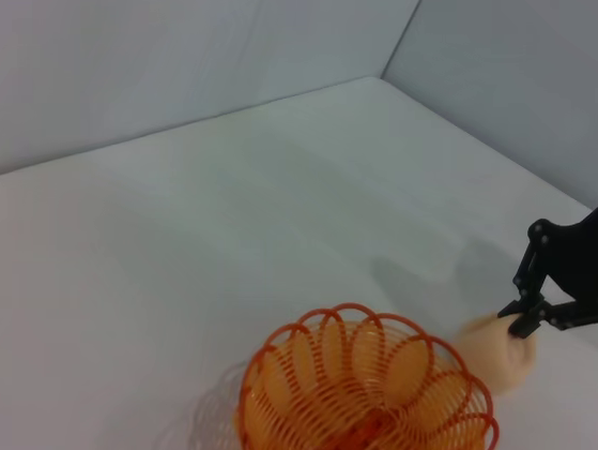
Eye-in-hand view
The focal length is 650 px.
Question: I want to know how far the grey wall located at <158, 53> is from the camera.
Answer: Somewhere near 51.4 centimeters.

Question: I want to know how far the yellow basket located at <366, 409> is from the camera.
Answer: Roughly 40.2 centimeters from the viewpoint.

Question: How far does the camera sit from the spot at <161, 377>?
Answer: Looks like 38.0 centimeters.

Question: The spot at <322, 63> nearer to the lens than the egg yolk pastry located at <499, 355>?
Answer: no

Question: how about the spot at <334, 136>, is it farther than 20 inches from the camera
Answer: yes

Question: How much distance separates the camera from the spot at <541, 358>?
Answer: Around 55.4 centimeters.

